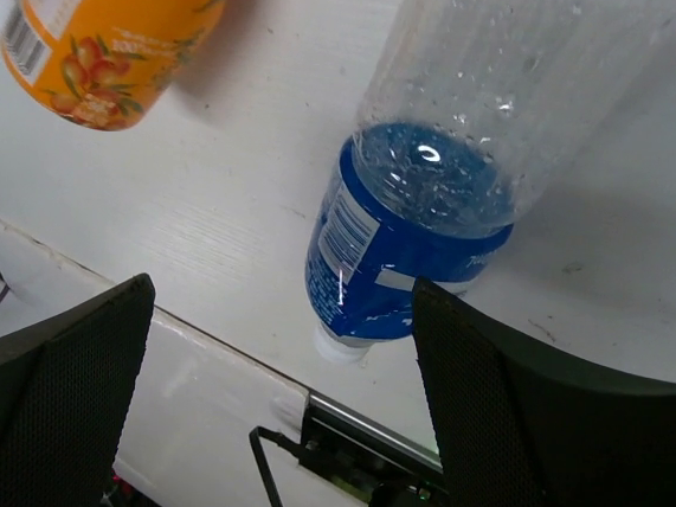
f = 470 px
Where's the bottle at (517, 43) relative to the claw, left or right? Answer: right
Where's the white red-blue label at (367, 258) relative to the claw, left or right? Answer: right
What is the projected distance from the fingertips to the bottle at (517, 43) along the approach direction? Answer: 6.7 centimetres
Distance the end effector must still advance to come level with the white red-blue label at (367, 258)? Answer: 1.1 centimetres
